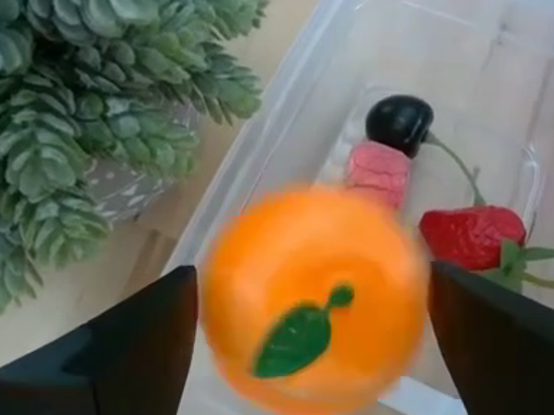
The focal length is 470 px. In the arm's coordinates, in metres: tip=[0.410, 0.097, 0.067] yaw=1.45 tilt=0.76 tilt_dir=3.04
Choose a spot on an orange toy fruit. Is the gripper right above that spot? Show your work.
Orange toy fruit: pixel (315, 303)
Going straight down, the gripper lands at: (310, 284)
Error right in the picture: about -0.001 m
Error up in the picture: about -0.009 m
Picture right, in the arm's axes = (cos(yaw), sin(yaw)) = (cos(1.45), sin(1.45)) = (0.121, 0.993)
Picture up, in the arm's axes = (-sin(yaw), cos(yaw)) = (-0.993, 0.121)
Move = error right * picture right + error up * picture up = -0.001 * (0.121, 0.993) + (-0.009) * (-0.993, 0.121) = (0.009, -0.002) m
New position = tip + move = (0.410, 0.097) + (0.009, -0.002) = (0.419, 0.095) m
Length of the move = sqrt(0.009^2 + (-0.002)^2) = 0.009 m
Lined up (within 0.02 m)? 0.009 < 0.02, so yes
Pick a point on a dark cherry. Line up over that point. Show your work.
Dark cherry: pixel (398, 122)
Going straight down, the gripper lands at: (310, 284)
Error right in the picture: about 0.039 m
Error up in the picture: about 0.072 m
Picture right, in the arm's axes = (cos(yaw), sin(yaw)) = (cos(1.45), sin(1.45)) = (0.121, 0.993)
Picture up, in the arm's axes = (-sin(yaw), cos(yaw)) = (-0.993, 0.121)
Move = error right * picture right + error up * picture up = 0.039 * (0.121, 0.993) + 0.072 * (-0.993, 0.121) = (-0.067, 0.047) m
New position = tip + move = (0.410, 0.097) + (-0.067, 0.047) = (0.343, 0.144) m
Length of the move = sqrt((-0.067)^2 + 0.047^2) = 0.082 m
Lined up to begin with (within 0.02 m)? 0.082 >= 0.02, so no
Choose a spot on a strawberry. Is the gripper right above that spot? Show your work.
Strawberry: pixel (471, 233)
Going straight down, the gripper lands at: (310, 284)
Error right in the picture: about 0.056 m
Error up in the picture: about 0.026 m
Picture right, in the arm's axes = (cos(yaw), sin(yaw)) = (cos(1.45), sin(1.45)) = (0.121, 0.993)
Picture up, in the arm's axes = (-sin(yaw), cos(yaw)) = (-0.993, 0.121)
Move = error right * picture right + error up * picture up = 0.056 * (0.121, 0.993) + 0.026 * (-0.993, 0.121) = (-0.019, 0.059) m
New position = tip + move = (0.410, 0.097) + (-0.019, 0.059) = (0.391, 0.156) m
Length of the move = sqrt((-0.019)^2 + 0.059^2) = 0.062 m
Lined up (within 0.02 m)? 0.062 >= 0.02, so no
